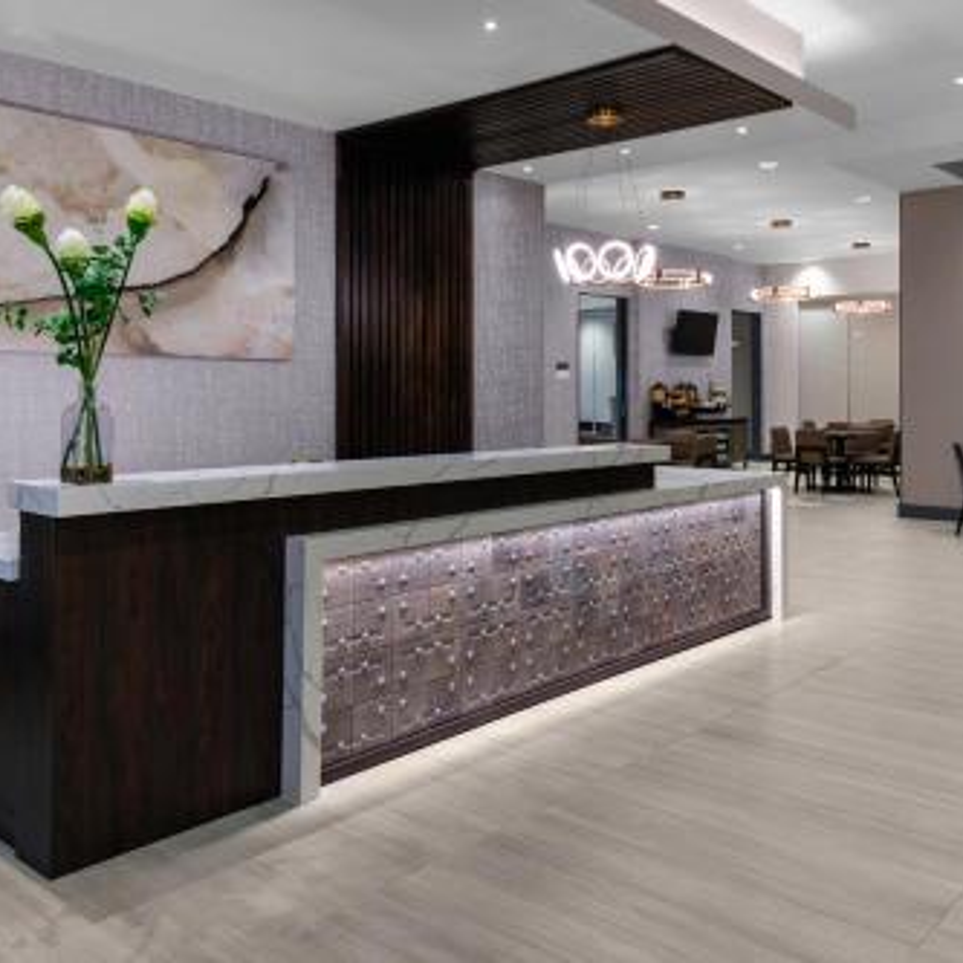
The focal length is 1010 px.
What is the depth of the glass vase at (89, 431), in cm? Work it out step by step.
Edge pixels: (86, 389), (86, 484)
Actual span ≈ 30.2 cm
Span in pixels = 484 − 389 = 95 px
Distance from the camera = focal length × actual span / span in pixels = 1010 × 30.2 / 95 = 321.1 cm
